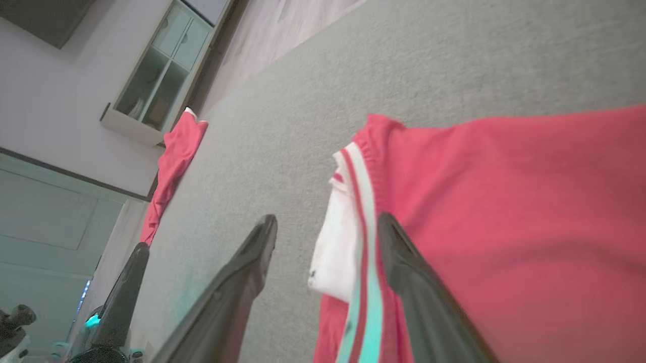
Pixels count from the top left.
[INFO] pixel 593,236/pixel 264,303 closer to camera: pixel 593,236
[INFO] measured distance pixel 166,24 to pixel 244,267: 2.34 m
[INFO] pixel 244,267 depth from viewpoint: 0.08 m
